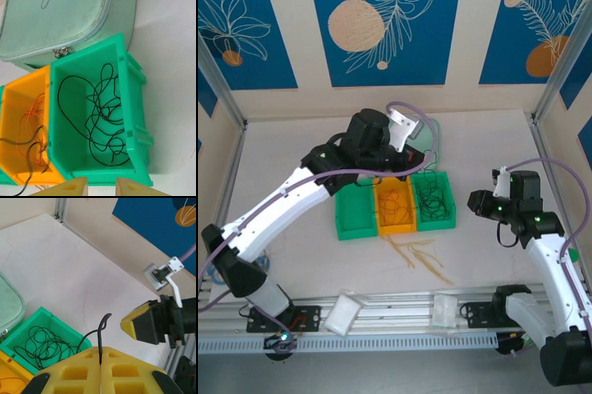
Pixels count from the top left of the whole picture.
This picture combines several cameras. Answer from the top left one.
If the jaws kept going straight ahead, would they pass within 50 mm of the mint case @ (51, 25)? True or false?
false

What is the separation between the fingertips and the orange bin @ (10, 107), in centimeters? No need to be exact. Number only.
30

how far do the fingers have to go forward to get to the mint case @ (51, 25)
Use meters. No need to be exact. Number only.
0.26

